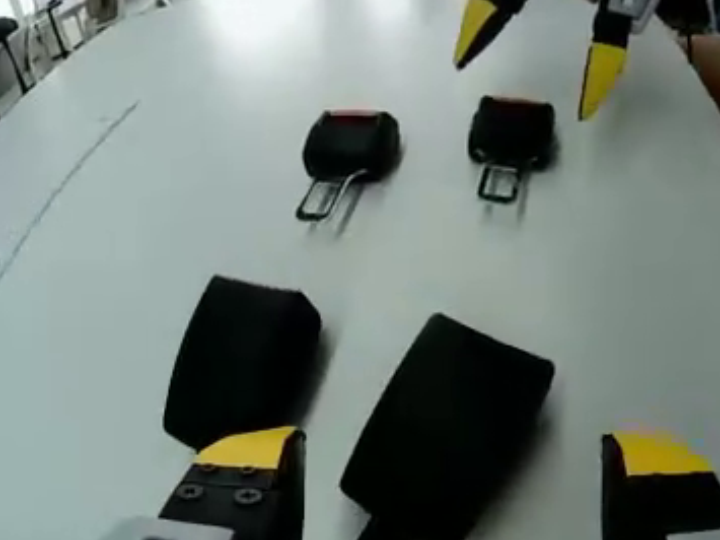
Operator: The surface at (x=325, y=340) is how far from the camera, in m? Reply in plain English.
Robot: From the viewpoint of this photo, the surface at (x=325, y=340) is 0.192 m away.
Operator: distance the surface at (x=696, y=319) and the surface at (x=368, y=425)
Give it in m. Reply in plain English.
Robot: The vector from the surface at (x=696, y=319) to the surface at (x=368, y=425) has a length of 0.153 m.
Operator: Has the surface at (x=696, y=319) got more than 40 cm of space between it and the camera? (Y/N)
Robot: N
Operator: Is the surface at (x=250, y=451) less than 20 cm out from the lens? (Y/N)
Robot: Y
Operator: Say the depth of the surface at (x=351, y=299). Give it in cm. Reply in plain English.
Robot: The surface at (x=351, y=299) sits 20.2 cm from the camera.
